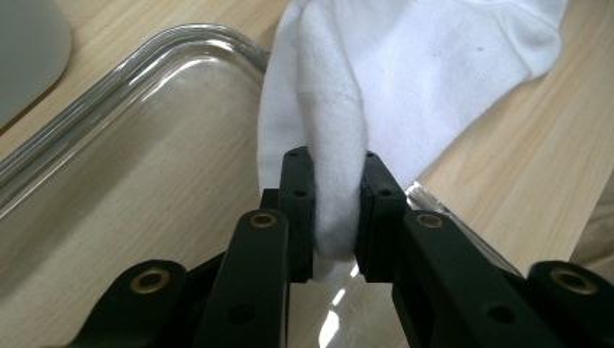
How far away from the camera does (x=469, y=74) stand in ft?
0.44

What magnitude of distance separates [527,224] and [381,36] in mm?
110

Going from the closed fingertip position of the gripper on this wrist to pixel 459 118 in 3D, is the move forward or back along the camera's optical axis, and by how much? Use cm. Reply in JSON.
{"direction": "forward", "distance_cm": 2.0}

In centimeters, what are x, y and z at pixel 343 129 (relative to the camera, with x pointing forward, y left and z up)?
(8.6, -1.0, 1.2)

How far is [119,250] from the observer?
0.11 metres

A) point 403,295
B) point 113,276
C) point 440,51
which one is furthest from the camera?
point 440,51

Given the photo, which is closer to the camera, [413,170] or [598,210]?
[413,170]

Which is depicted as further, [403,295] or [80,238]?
[80,238]

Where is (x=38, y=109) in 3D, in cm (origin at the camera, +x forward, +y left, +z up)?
(11.5, 9.9, 2.4)

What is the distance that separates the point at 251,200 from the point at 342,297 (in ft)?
0.17

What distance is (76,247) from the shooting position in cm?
10.9

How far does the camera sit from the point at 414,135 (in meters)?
0.12

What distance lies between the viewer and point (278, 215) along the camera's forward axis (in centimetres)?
6.7

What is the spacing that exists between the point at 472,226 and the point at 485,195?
17mm

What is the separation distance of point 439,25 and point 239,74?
0.09 meters

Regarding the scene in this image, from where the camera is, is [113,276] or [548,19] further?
[548,19]

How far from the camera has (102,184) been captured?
11.5 centimetres

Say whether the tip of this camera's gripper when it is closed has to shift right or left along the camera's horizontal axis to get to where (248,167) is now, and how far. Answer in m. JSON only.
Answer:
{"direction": "left", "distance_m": 0.033}

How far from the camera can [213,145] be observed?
0.12 metres

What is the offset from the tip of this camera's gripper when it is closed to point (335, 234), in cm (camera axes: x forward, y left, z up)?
(-2.7, 0.2, -1.4)

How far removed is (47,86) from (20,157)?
0.03 meters

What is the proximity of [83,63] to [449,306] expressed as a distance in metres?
0.15

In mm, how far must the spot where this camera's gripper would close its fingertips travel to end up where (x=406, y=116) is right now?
41

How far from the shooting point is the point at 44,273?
0.348 ft

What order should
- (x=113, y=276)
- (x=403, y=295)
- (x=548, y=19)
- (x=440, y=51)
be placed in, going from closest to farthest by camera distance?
(x=403, y=295)
(x=113, y=276)
(x=440, y=51)
(x=548, y=19)

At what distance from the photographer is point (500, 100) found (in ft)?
0.51

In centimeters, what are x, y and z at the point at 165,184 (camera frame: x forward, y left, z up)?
(11.9, 5.3, -0.4)
